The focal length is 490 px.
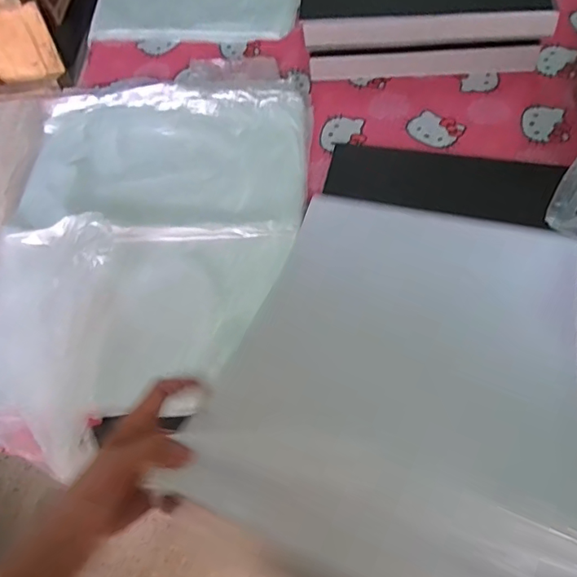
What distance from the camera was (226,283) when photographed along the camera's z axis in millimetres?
694

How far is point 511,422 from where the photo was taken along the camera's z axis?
565 millimetres

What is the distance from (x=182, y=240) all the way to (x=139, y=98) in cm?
33.7

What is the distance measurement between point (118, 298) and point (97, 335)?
0.190ft

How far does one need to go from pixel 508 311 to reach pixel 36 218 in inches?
27.96

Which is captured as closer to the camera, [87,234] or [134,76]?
[87,234]

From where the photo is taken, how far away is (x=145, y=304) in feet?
2.252

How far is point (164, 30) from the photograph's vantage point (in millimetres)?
1062

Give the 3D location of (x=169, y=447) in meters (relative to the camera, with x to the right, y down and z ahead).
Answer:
(-0.093, 0.125, 0.380)

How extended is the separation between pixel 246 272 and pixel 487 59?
58.8 cm

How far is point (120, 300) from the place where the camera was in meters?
0.693

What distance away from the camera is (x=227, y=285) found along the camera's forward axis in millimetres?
691

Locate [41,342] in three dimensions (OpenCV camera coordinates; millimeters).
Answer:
(-311, 71, 642)

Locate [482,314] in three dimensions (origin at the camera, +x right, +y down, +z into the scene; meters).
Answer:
(0.256, 0.035, 0.624)

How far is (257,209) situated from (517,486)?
522 mm

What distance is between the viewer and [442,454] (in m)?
0.596

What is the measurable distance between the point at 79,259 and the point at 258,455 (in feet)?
1.148

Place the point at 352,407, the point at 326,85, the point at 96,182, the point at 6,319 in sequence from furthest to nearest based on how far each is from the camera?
the point at 326,85
the point at 96,182
the point at 6,319
the point at 352,407

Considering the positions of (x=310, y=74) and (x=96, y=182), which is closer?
(x=96, y=182)

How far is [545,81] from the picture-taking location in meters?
0.850

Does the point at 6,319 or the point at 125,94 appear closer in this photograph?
the point at 6,319

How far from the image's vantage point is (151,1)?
1.112 m

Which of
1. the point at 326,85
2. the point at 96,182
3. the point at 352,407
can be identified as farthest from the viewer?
the point at 326,85
